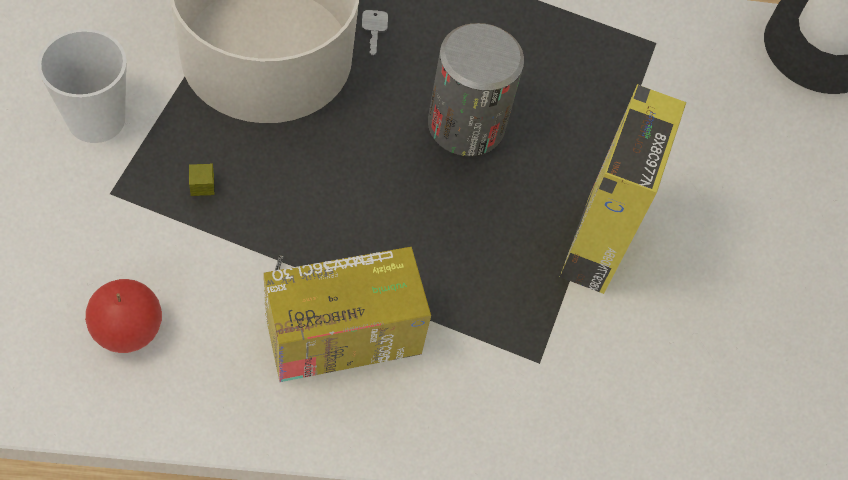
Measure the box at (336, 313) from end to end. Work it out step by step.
Real size ≈ 12.5 cm
Opposite edges: (268, 327), (425, 297)
Size in the image = √((425 − 268)² + (327 − 297)²) = 160 px
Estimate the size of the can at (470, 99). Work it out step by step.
Real size ≈ 12.4 cm
Opposite edges: (457, 154), (489, 25)
Size in the image = √((489 − 457)² + (154 − 25)²) = 133 px
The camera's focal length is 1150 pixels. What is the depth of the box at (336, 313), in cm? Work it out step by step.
Distance from the camera = focal length × real size / size in the image = 1150 × 12.5 / 160 = 89.8 cm
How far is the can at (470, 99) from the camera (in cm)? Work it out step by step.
Distance from the camera = focal length × real size / size in the image = 1150 × 12.4 / 133 = 107.2 cm
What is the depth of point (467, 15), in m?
1.160
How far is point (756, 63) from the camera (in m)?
1.169
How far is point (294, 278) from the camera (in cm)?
90.7
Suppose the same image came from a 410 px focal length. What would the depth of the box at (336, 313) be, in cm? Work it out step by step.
Distance from the camera = focal length × real size / size in the image = 410 × 12.5 / 160 = 32.0 cm
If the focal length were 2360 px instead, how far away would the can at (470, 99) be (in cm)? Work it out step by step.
Distance from the camera = focal length × real size / size in the image = 2360 × 12.4 / 133 = 220.0 cm
